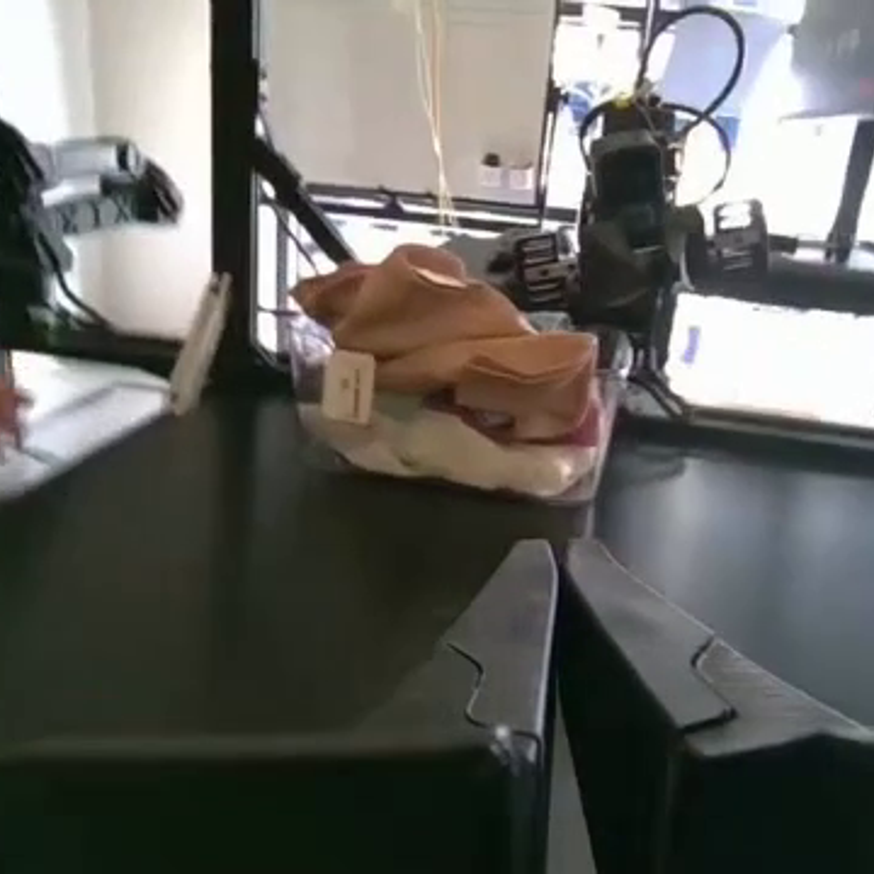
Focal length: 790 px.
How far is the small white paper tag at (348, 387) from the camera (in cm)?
57.4
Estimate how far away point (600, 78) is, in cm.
301.1
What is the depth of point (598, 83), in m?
3.014
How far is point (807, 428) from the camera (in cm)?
77.0
